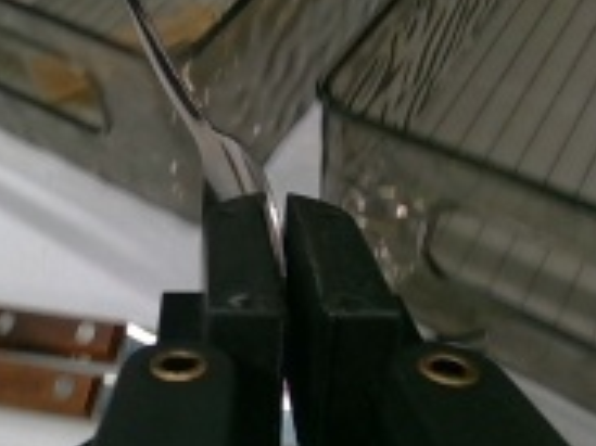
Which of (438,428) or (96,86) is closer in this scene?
(438,428)

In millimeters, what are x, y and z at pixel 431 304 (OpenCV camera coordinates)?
(36, 23, 205)

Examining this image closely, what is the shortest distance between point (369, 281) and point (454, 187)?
0.089 meters

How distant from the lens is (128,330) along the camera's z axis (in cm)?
21.4

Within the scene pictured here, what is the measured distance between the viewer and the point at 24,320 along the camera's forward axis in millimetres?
210

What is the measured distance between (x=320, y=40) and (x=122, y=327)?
12.3 cm

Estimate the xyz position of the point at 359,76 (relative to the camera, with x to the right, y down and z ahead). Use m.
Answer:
(0.016, -0.039, 0.189)

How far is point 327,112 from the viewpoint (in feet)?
0.555

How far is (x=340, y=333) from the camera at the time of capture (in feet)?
0.242

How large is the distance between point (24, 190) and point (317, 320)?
0.206 metres

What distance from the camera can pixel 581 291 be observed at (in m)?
0.167

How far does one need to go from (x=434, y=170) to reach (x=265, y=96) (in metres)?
0.087

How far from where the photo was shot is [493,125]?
0.870 ft

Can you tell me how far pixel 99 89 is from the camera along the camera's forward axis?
0.207 m

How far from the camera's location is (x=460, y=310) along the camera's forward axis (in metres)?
0.200

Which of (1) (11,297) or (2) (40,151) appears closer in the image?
(1) (11,297)

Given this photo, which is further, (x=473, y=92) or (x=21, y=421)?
(x=473, y=92)
